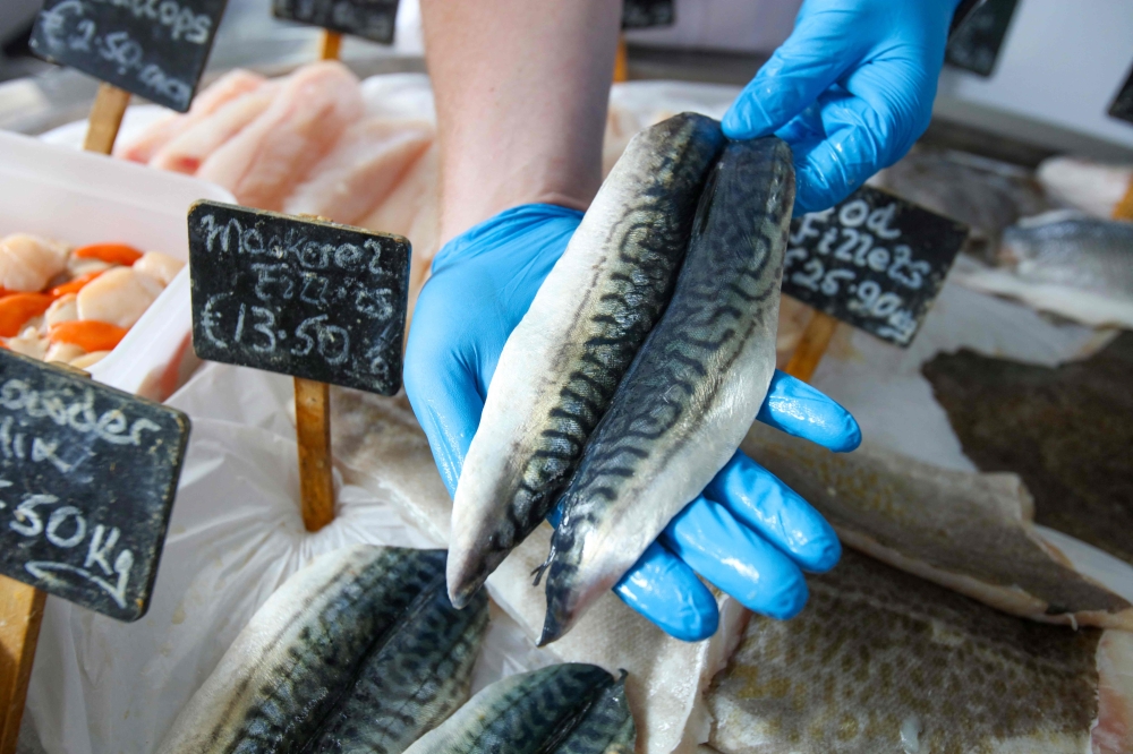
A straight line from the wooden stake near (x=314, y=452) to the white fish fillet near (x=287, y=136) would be 11 inches long.
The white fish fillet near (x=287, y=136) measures 2 inches across.
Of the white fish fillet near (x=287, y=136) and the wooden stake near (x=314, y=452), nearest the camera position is the wooden stake.
